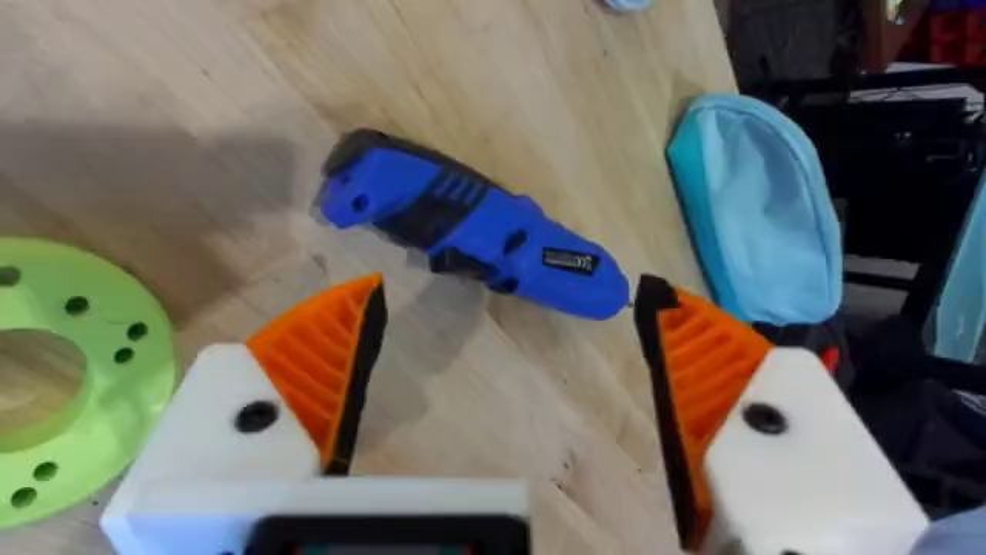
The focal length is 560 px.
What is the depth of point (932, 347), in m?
1.506
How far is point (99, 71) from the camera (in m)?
0.183
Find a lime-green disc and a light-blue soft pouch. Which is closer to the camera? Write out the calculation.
Lime-green disc: pixel (70, 295), depth ≈ 17.1 cm
Light-blue soft pouch: pixel (755, 199), depth ≈ 42.3 cm
Depths: 17.1 < 42.3
Closer: lime-green disc
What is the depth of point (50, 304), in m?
0.168
